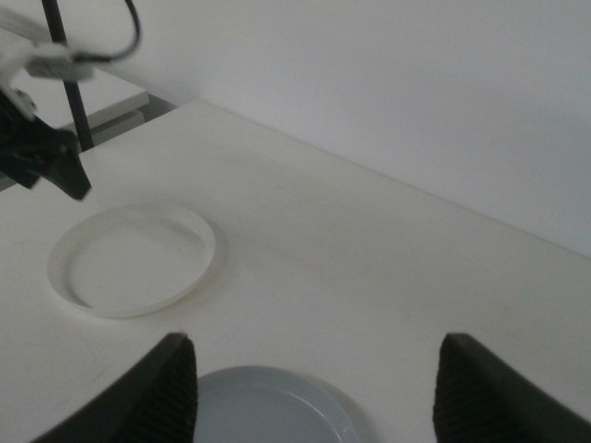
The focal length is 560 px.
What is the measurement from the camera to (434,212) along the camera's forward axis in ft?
2.32

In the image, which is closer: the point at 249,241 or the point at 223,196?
the point at 249,241

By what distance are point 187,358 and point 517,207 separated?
2.109 ft

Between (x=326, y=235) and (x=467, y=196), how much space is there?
0.637ft

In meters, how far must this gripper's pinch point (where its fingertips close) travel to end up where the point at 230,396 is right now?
0.41

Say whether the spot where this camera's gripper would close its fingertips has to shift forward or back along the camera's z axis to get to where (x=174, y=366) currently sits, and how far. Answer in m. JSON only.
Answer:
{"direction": "back", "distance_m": 0.021}

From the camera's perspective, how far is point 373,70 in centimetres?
71.5

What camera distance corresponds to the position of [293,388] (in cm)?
50.3

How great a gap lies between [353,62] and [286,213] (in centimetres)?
21.8

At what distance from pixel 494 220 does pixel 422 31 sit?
0.805 feet

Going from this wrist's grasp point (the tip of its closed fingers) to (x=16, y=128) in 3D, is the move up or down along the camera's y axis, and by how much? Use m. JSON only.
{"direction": "up", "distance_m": 0.116}

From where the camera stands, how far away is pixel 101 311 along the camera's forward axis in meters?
0.57

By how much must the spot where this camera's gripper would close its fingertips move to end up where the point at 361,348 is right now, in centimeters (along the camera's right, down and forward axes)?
(5.9, 9.4, 42.8)

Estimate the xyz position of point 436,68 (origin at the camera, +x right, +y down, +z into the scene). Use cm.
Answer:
(16.5, -17.9, 65.5)

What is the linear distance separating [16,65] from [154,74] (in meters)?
0.51

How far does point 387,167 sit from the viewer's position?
2.559 feet

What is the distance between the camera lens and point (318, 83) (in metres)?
0.78

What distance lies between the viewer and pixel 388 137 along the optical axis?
0.75m

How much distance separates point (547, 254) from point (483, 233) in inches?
2.89

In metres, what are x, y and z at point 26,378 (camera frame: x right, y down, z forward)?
(-0.252, 0.147, 0.523)

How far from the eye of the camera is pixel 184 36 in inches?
36.20

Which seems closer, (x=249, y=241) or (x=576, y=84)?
(x=576, y=84)

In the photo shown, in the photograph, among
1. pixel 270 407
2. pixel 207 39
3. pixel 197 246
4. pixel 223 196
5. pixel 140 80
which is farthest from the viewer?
pixel 140 80

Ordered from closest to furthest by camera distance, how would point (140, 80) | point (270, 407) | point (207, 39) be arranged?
point (270, 407), point (207, 39), point (140, 80)

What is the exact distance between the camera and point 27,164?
0.53 m

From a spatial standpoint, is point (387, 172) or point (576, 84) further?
point (387, 172)

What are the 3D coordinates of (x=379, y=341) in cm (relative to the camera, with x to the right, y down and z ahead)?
(8.4, 11.9, 55.3)
